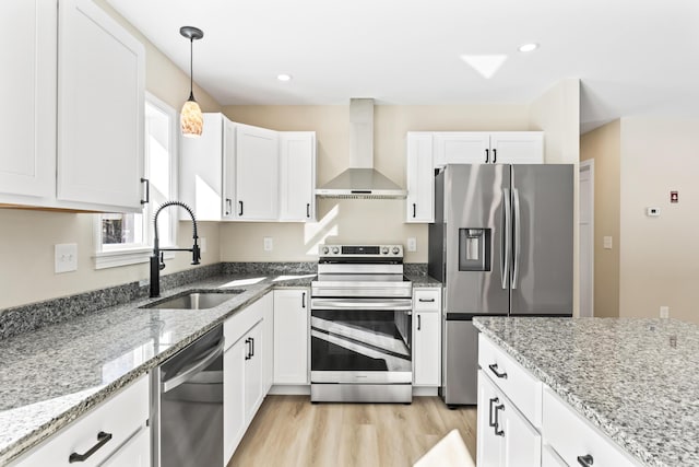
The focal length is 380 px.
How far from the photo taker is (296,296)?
9.71ft

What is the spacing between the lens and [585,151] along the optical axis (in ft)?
15.2

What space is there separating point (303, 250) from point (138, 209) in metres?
2.00

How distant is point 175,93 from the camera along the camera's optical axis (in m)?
2.71

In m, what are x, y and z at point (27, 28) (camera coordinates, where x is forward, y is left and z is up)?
(1.11, 0.94, 0.59)

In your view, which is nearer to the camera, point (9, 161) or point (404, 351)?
point (9, 161)

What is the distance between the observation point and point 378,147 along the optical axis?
3.62 metres

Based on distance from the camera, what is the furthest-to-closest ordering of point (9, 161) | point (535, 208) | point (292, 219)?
point (292, 219) → point (535, 208) → point (9, 161)

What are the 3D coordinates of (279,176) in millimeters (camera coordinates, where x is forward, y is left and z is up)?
(3336, 617, 497)

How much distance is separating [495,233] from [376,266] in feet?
3.12

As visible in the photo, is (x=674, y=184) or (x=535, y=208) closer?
(x=535, y=208)

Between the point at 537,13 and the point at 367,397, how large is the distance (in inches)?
107

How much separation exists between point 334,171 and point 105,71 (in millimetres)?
2301

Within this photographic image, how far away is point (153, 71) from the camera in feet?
7.95

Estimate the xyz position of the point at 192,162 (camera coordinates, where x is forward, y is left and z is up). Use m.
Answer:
(2.83, 1.16, 0.53)

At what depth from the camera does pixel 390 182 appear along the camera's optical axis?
10.6 feet

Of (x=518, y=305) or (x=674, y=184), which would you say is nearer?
(x=518, y=305)

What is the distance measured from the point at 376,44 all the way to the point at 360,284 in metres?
1.68

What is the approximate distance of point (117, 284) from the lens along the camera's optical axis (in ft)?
6.76

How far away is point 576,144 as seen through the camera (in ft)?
9.71

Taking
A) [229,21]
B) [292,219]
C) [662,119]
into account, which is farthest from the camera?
[662,119]

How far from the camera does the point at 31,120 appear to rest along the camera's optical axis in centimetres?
113

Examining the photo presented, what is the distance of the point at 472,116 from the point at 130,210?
9.97ft
